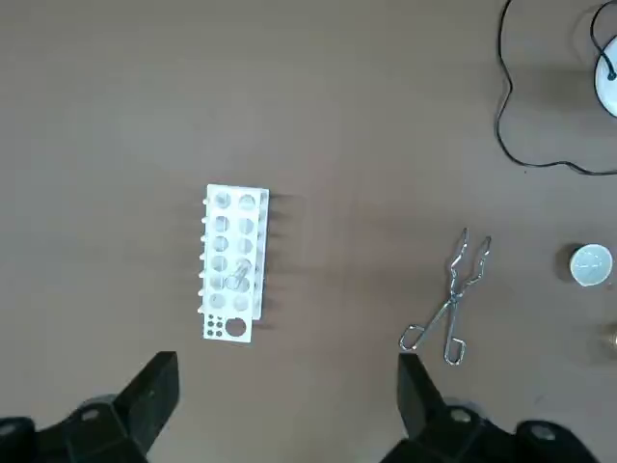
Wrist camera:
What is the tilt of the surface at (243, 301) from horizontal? 2°
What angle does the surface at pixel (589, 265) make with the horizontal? 3°
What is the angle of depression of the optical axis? 82°
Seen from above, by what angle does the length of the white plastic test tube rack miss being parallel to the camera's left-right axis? 85°
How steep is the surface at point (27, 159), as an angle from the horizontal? 0°
